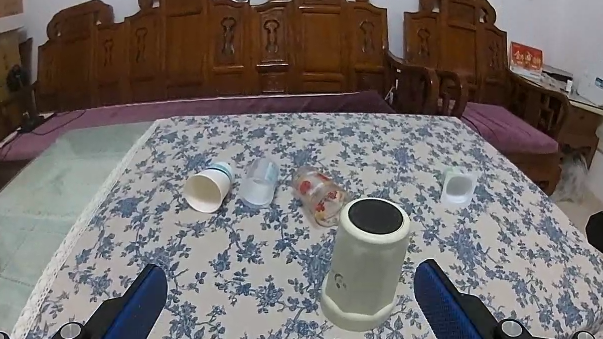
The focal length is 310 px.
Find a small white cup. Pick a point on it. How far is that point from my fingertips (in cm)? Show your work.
Where the fingertips would meet: pixel (290, 258), depth ≈ 13.1 cm
Small white cup: pixel (206, 188), depth ≈ 48.7 cm
Forward = object depth - fingertip depth = 48.7 - 13.1 = 35.6 cm
Right of the fingertips ≈ -13.7 cm
Down from the fingertips ≈ -1.7 cm
Straight-line distance = sqrt(forward^2 + right^2 + down^2) = sqrt(35.6^2 + (-13.7)^2 + (-1.7)^2) = 38.2 cm
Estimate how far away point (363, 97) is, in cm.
140.7
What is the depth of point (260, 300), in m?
0.354
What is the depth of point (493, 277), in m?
0.361
